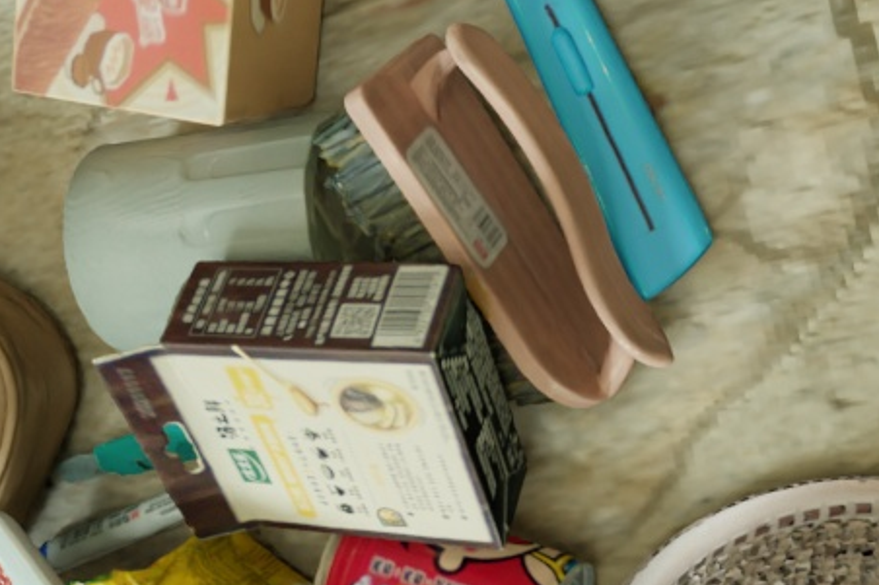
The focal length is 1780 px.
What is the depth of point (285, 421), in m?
0.620
